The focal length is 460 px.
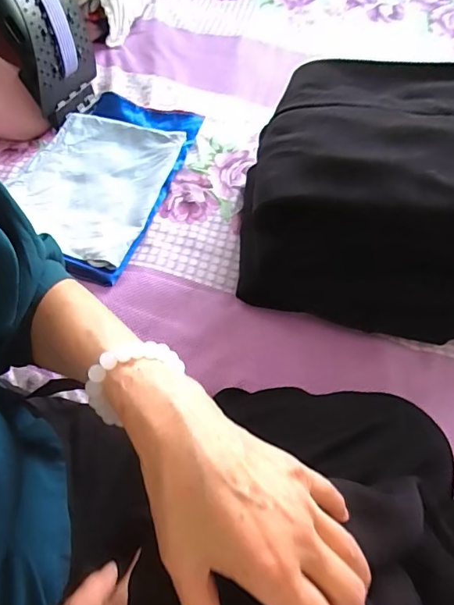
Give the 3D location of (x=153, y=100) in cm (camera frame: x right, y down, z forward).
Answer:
(-13.1, -33.3, 78.8)

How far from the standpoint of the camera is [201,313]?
1.817ft

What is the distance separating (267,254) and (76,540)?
1.090 feet

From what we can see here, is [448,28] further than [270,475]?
Yes

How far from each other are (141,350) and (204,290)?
0.315m

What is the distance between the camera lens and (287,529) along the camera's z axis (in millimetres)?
217

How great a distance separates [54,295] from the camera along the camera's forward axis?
0.989ft

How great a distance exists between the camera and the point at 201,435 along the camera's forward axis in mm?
228

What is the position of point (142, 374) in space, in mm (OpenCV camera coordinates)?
(-49, 41, 249)

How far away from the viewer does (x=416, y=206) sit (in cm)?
44.0

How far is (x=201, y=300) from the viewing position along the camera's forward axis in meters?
0.567

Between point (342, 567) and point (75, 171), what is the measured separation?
1.989 ft

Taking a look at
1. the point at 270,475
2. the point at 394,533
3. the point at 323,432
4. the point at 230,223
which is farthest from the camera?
the point at 230,223

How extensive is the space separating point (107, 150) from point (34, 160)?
0.109m

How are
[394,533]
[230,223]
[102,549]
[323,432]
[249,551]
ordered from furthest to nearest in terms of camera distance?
[230,223] → [323,432] → [102,549] → [394,533] → [249,551]

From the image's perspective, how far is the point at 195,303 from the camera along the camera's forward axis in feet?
1.841

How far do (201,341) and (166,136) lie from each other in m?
0.346

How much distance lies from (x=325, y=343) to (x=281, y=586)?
1.201 ft

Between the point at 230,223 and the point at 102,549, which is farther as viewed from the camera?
the point at 230,223

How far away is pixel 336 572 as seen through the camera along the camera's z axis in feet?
0.724

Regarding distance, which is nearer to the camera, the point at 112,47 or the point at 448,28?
the point at 112,47

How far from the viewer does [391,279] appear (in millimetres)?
529

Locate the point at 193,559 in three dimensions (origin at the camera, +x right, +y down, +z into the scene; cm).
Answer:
(-1.7, 12.8, 21.5)
